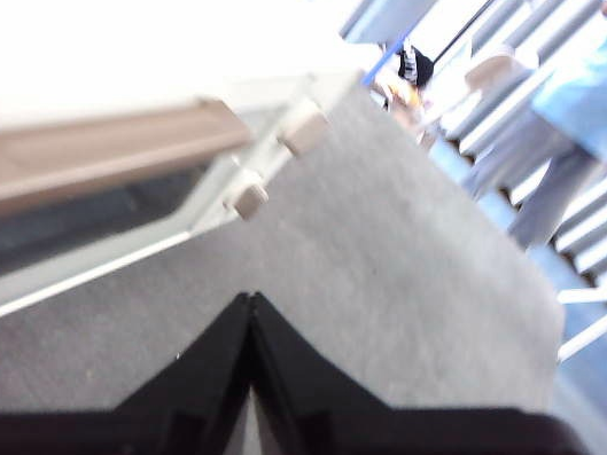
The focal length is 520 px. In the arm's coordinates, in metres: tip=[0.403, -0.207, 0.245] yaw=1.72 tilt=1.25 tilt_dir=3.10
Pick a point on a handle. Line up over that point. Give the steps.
Handle: pixel (80, 156)
Where the gripper would land: below the image
Offset right in the image ~ -0.050 m
Offset up in the image ~ 0.079 m
Image right, in the arm's axes = (cos(yaw), sin(yaw)) = (cos(1.72), sin(1.72)) = (-0.149, 0.989)
Image up, in the arm's axes = (-sin(yaw), cos(yaw)) = (-0.989, -0.149)
Move = offset right * image right + offset up * image up = -0.050 * (-0.149, 0.989) + 0.079 * (-0.989, -0.149) = (-0.071, -0.061) m
Goal = tip + move = (0.403, -0.207) + (-0.071, -0.061) = (0.332, -0.268) m
Length of the move = sqrt((-0.071)**2 + (-0.061)**2) = 0.094 m
Lined up before moving (within 0.02 m)? 0.094 >= 0.02, so no
